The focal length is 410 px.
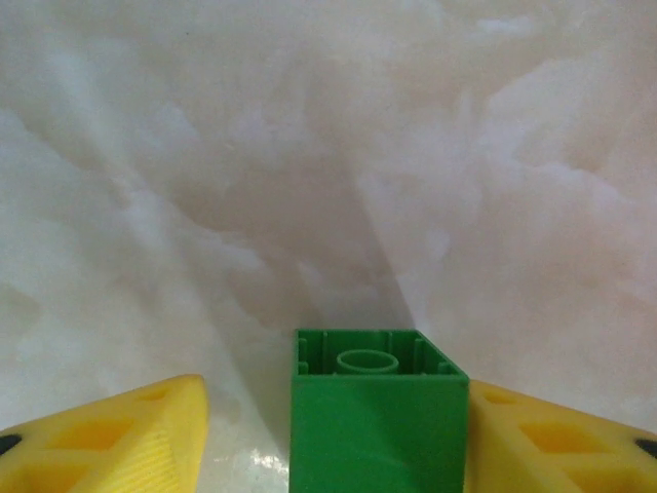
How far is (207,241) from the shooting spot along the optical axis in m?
0.10

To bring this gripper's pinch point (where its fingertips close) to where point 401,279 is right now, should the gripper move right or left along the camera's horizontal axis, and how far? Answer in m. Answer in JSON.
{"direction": "right", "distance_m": 0.019}

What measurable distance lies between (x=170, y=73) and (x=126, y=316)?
59mm

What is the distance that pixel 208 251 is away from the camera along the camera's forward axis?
0.10m

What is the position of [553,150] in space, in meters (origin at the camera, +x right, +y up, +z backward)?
(0.058, 0.025, -0.100)

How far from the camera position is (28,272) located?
9.6 cm

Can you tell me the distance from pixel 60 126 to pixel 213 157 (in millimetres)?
36

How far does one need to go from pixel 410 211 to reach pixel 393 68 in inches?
1.36

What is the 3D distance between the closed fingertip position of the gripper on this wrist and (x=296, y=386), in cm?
2.5

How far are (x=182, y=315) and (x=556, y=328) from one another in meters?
0.10

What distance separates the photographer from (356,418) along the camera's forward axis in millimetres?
71

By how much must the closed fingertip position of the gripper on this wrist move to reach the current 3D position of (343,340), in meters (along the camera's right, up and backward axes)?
(0.004, 0.012, -0.004)

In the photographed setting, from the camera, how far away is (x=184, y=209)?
9.7cm

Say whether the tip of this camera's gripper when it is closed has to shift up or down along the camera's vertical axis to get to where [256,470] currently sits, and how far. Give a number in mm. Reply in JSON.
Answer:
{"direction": "down", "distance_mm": 22}

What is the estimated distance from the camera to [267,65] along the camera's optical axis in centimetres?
9.6

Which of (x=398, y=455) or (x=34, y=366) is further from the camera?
(x=34, y=366)

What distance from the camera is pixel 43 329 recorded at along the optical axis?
97mm

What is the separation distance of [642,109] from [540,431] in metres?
0.09

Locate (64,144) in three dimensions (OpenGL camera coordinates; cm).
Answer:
(-6.1, 2.5, -9.5)

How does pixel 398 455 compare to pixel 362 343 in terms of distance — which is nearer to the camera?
pixel 398 455

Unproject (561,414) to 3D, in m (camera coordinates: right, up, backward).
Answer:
(0.043, -0.030, -0.072)

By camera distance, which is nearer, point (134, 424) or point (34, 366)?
point (134, 424)

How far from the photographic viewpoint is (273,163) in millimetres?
97

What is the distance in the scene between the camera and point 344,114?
0.10 metres

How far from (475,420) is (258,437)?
2.14 inches
